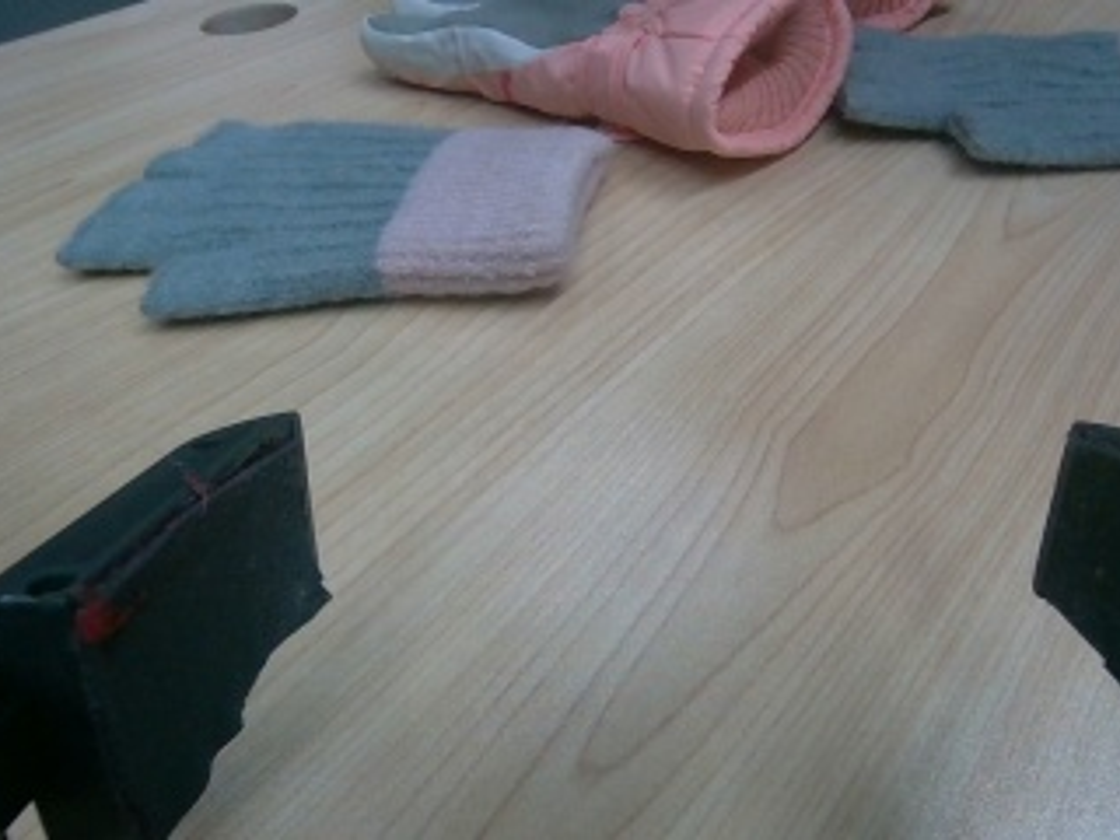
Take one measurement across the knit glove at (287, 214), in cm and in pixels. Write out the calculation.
True size ≈ 15.8 cm
Edges: (76, 232), (592, 190)
Size in pixels = sqrt((592 - 76)^2 + (232 - 190)^2) = 518 px
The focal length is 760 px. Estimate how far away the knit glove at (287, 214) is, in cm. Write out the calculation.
Depth = focal length * true size / size in pixels = 760 * 15.8 / 518 = 23.2 cm
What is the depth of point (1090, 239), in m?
0.214
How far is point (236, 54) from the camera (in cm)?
36.0
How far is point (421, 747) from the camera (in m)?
0.123
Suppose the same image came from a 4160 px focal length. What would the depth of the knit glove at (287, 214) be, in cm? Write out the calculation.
Depth = focal length * true size / size in pixels = 4160 * 15.8 / 518 = 126.9 cm
